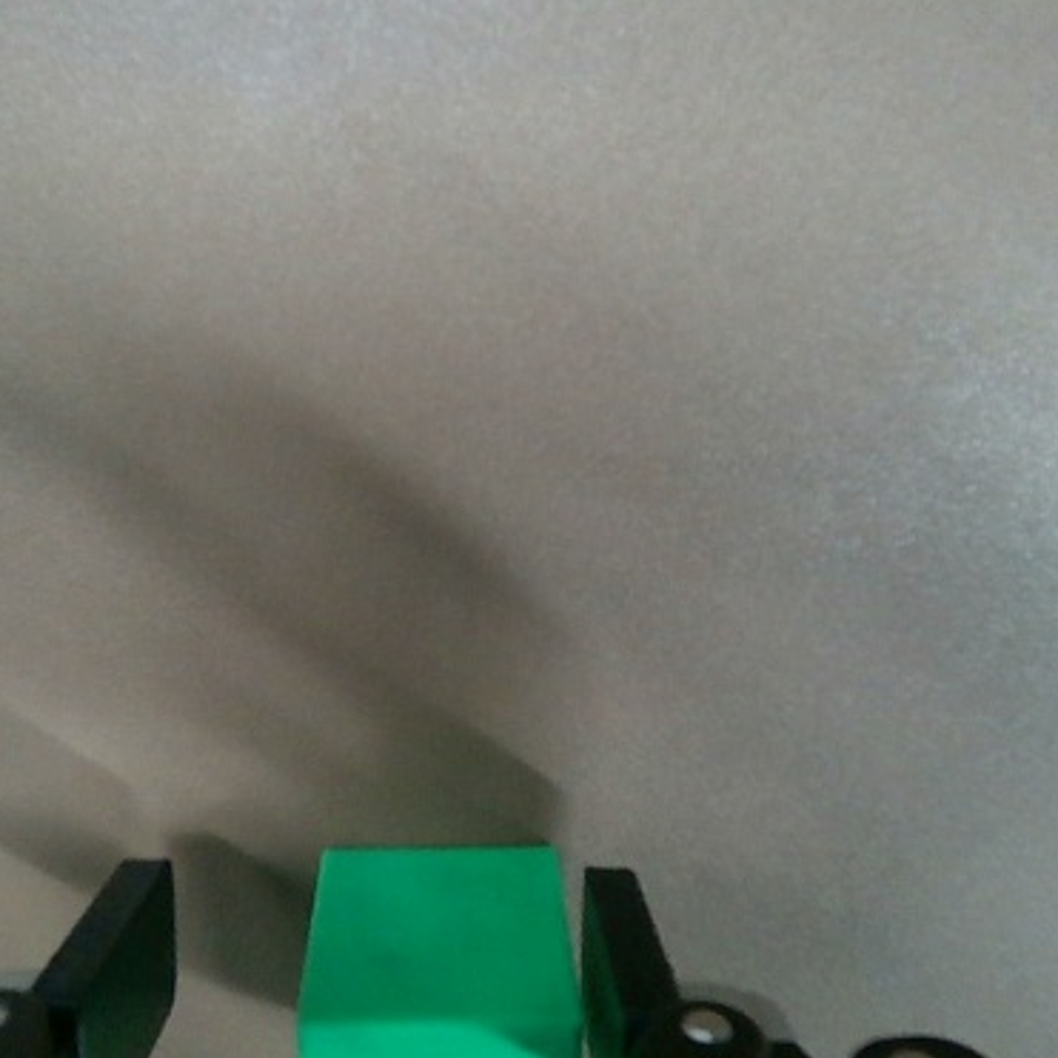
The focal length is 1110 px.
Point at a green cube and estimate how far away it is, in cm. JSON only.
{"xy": [432, 1033], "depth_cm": 12.1}
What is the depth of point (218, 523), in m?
0.14
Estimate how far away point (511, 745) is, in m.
0.15
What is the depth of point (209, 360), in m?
0.14
